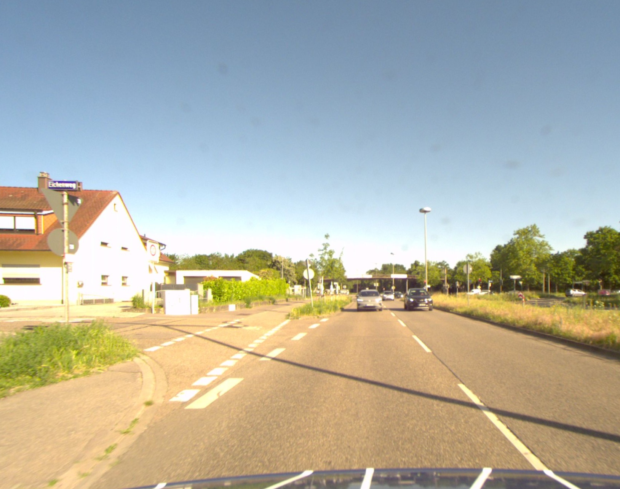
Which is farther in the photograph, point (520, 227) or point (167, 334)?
point (520, 227)

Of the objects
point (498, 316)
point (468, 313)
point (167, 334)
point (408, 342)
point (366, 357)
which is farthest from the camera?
point (468, 313)

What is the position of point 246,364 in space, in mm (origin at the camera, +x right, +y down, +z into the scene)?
(-1308, 2637, 7592)

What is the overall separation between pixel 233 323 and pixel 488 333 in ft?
34.0

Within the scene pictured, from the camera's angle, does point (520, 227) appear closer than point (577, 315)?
No

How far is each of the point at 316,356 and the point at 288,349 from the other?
132cm

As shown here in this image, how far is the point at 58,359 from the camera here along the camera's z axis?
6.28 m

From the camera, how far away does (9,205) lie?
24866 mm

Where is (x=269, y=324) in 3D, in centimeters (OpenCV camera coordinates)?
(-162, 352, 1517)

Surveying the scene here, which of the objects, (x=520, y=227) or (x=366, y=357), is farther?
(x=520, y=227)

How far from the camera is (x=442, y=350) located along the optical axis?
27.1 ft

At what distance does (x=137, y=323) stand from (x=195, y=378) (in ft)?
30.4

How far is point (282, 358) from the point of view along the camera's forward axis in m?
8.15

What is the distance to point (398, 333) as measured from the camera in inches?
457

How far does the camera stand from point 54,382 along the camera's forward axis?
5856 millimetres

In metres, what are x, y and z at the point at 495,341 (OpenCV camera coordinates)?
(5.56, 2.86, 9.28)

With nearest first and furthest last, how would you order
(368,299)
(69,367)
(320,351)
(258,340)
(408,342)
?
(69,367) < (320,351) < (408,342) < (258,340) < (368,299)

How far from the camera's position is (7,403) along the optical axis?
5.15 m

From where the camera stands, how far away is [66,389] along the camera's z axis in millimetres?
5940

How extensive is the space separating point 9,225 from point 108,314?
10.5 m

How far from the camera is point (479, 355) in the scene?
7.53 meters

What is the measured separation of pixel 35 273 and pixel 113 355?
18.9 metres

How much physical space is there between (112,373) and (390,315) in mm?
15294
